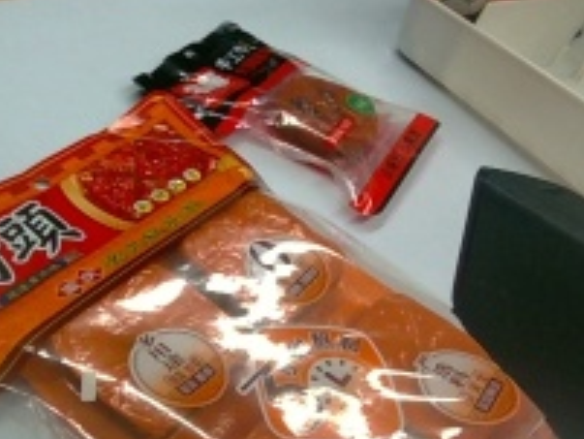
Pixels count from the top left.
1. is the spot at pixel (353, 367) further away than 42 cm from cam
No.
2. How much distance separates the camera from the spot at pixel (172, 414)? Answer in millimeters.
203
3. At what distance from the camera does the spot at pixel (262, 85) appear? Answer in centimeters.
37.2
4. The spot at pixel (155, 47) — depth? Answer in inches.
15.6
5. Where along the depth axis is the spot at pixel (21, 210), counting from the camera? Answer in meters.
0.265
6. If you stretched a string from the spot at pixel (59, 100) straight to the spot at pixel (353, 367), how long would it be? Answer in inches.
8.4
